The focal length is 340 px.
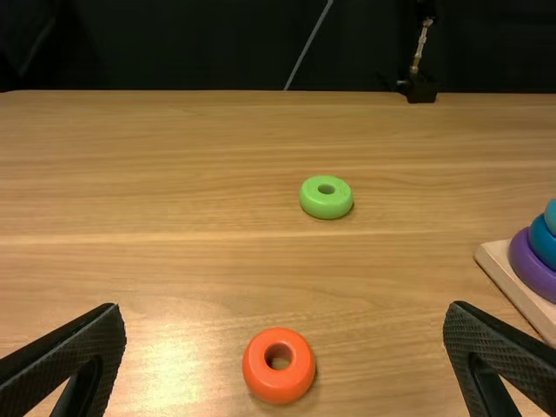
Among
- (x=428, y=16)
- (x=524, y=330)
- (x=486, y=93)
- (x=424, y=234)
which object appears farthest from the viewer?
(x=486, y=93)

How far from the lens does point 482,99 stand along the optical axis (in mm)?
583

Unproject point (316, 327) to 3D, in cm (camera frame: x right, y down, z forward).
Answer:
(2.5, 8.4, 23.7)

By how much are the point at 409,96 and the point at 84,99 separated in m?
0.52

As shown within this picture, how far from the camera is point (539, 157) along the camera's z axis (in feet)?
1.42

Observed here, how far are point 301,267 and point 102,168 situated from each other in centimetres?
26.0

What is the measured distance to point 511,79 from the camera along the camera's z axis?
653 millimetres

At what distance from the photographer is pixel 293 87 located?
2.092 ft

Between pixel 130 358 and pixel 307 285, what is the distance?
0.13m

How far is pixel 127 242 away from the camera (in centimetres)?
29.4

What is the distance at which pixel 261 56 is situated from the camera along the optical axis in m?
0.60

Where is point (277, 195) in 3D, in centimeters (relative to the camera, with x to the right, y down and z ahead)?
(-0.4, -1.1, 35.2)

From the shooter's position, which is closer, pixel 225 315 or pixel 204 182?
pixel 225 315

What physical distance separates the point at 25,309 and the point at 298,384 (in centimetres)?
20.1

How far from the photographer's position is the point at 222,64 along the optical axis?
605 millimetres

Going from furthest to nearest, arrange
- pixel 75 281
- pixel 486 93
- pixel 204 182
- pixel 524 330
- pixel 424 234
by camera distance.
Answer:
pixel 486 93, pixel 204 182, pixel 424 234, pixel 75 281, pixel 524 330

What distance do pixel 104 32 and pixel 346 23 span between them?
1.342 ft

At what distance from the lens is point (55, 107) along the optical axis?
1.658ft

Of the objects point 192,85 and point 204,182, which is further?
point 192,85

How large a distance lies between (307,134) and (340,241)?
204mm

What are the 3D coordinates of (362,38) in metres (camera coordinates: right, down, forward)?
(0.146, -0.300, 0.602)

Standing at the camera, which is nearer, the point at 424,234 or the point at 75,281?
the point at 75,281

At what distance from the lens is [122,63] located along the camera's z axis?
0.59 metres
